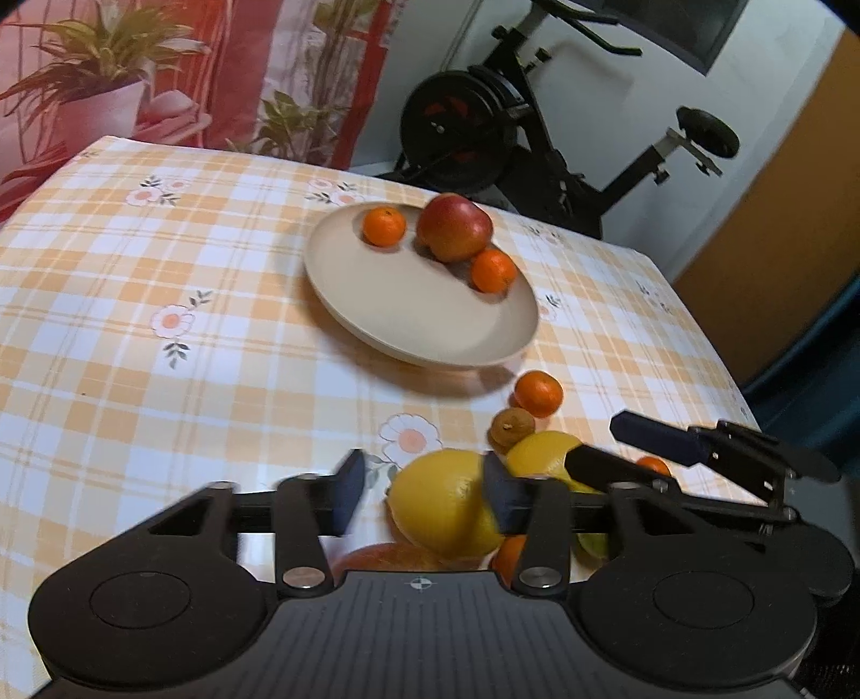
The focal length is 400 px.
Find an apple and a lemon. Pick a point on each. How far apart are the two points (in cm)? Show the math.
Apple: at (455, 229), depth ≈ 32.7 cm
Lemon: at (437, 506), depth ≈ 15.4 cm
Offset in the image plane ≈ 17.2 cm
Depth offset = 32.7 − 15.4 = 17.3 cm
Distance = √(offset in the image plane² + depth offset²) = √(17.2² + 17.3²) = 24.4 cm
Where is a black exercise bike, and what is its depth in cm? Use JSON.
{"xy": [461, 122], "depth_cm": 118.9}
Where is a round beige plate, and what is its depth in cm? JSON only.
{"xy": [413, 307], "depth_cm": 31.3}
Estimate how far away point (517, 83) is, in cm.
103.3
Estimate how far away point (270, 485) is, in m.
0.196
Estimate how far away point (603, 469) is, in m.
0.160
